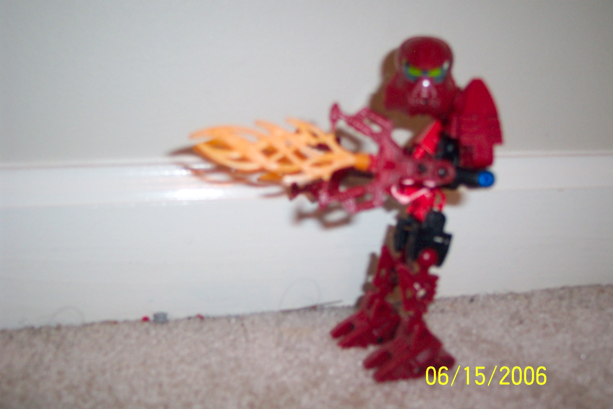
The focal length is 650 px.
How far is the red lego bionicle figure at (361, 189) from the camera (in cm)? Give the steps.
Endpoints: (266, 121), (448, 367)
Actual span ≈ 16.0 cm
Span in pixels = √((448 − 266)² + (367 − 121)²) = 306 px
Depth = focal length × actual span ÷ span in pixels = 650 × 16.0 ÷ 306 = 34.0 cm
